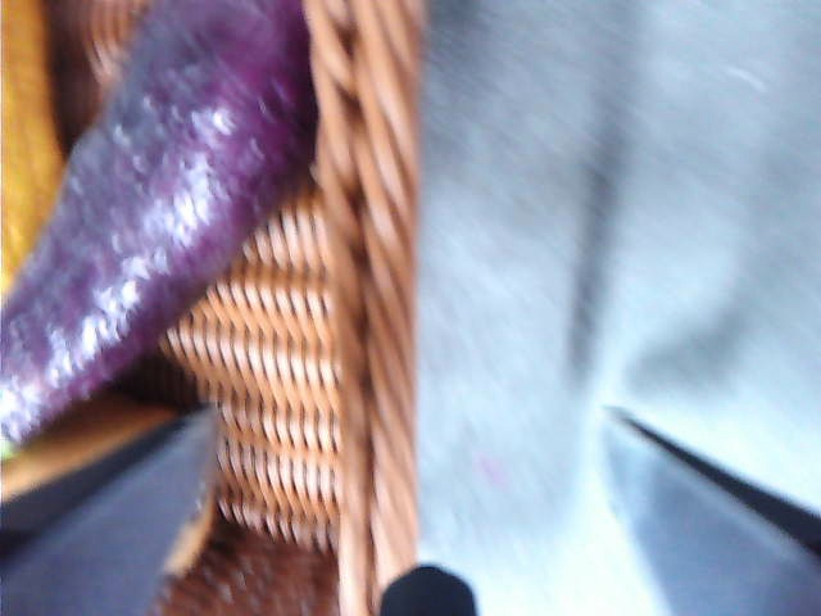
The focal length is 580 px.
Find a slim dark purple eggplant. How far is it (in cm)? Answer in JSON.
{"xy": [143, 218], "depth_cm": 12.6}
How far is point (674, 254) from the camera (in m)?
0.135
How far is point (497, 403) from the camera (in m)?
0.170
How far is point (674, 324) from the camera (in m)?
0.141
